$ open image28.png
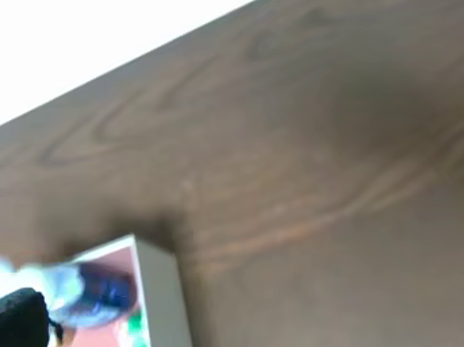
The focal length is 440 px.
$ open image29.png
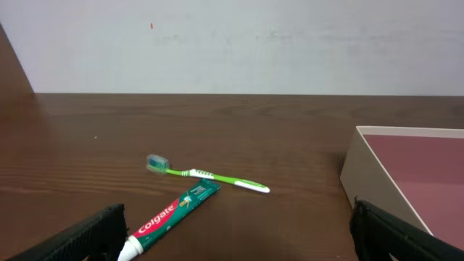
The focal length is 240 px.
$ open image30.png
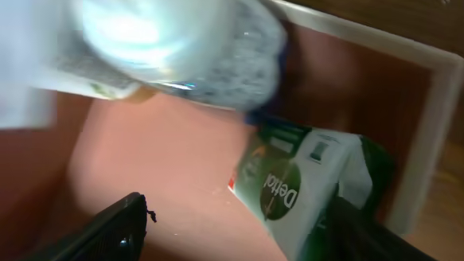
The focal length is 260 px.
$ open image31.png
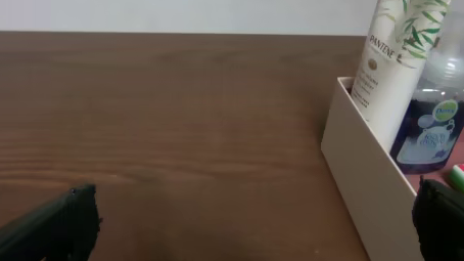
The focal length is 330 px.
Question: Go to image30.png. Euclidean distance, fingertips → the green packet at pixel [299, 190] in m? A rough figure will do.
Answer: It's 0.03 m.

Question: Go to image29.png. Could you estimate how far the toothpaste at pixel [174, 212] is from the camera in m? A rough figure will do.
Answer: About 0.28 m from the camera.

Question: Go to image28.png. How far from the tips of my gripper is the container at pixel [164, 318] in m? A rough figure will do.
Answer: 0.35 m in a straight line.

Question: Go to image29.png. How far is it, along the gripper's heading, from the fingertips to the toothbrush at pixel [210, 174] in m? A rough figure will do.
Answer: 0.21 m.

